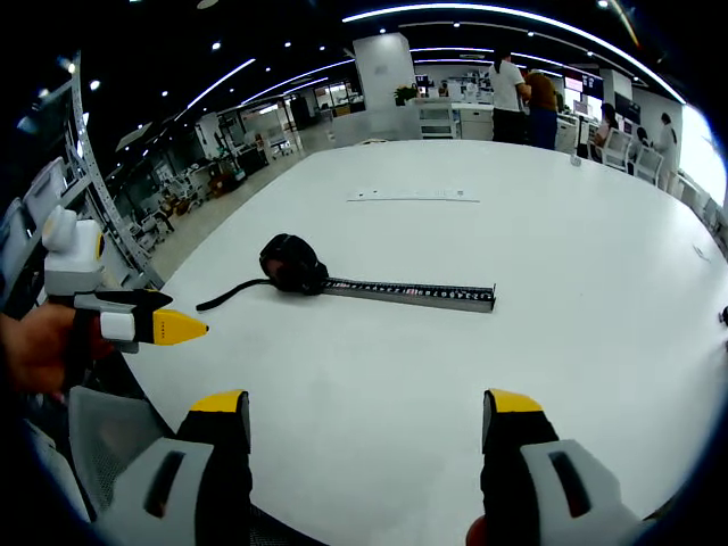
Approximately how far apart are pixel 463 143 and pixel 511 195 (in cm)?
49.4

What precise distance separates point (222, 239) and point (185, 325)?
0.515m

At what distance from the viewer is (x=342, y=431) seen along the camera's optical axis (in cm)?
20.1

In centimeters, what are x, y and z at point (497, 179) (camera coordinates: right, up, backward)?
(33.3, 26.1, -51.9)

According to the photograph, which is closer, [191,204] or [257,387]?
[257,387]

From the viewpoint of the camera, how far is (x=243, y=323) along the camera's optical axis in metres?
0.331

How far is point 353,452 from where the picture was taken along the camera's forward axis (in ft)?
0.603

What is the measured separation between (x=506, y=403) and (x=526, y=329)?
192 millimetres

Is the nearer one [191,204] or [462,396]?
[462,396]

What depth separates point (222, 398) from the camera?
0.282ft

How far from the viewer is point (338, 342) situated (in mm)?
278

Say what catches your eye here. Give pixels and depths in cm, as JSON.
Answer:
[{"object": "case", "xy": [292, 262], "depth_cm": 30.4}]

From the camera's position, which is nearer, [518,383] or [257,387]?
[518,383]

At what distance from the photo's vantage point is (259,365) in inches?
10.71

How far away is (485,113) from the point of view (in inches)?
87.70

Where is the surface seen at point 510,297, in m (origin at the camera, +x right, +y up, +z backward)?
(0.182, -0.022, -0.271)

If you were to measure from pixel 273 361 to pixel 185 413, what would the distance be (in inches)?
6.65

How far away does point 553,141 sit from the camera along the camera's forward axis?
6.009 ft
